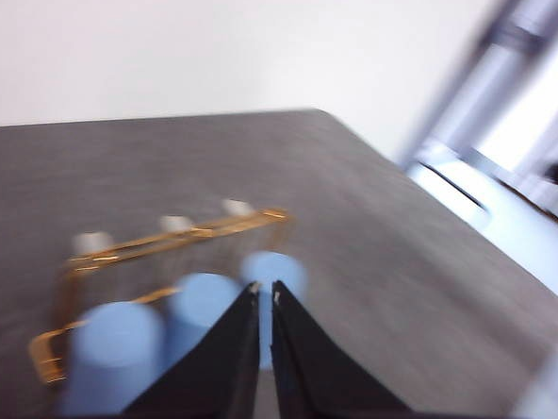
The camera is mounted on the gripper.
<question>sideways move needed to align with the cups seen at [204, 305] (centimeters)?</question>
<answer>left 5.5 centimeters</answer>
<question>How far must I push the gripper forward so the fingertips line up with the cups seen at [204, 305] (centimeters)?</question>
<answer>21.1 centimeters</answer>
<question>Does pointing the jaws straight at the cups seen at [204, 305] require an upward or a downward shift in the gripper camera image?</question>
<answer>down</answer>
